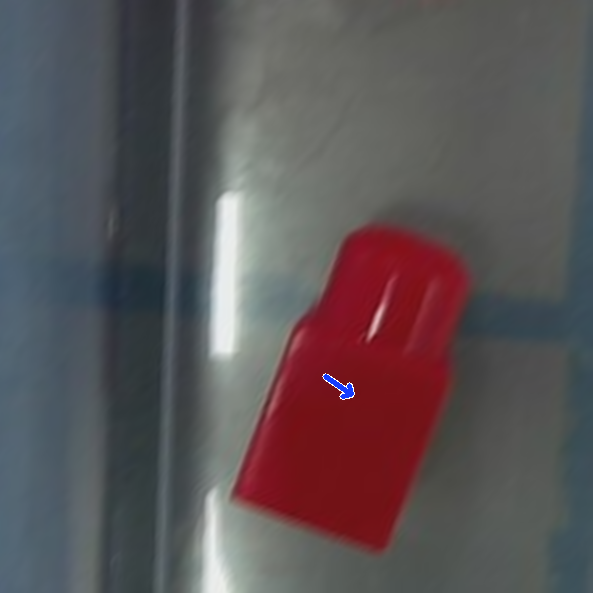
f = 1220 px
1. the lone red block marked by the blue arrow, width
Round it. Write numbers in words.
three centimetres
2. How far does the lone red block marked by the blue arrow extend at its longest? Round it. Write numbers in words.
six centimetres
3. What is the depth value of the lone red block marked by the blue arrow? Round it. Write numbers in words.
twenty-three centimetres
